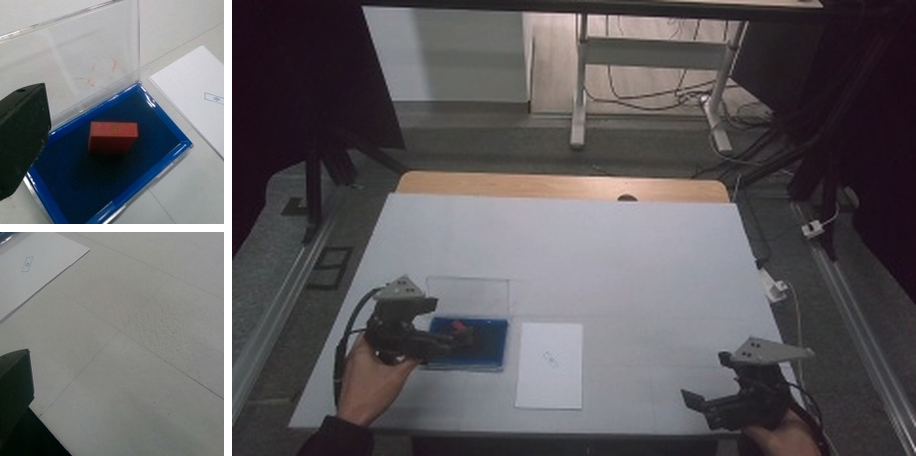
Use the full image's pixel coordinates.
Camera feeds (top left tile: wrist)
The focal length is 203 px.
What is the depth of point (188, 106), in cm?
23.0
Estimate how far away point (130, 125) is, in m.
0.146
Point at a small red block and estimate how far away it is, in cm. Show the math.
Position in the image: (113, 137)
Endpoints: (89, 138), (136, 138)
Apparent size = 136 - 89 = 47 px
Real size ≈ 3.4 cm
Depth = focal length · real size / apparent size = 203 · 3.4 / 47 = 14.7 cm
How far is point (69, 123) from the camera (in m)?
0.176
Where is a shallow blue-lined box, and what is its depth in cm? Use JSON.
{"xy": [162, 162], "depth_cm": 17.9}
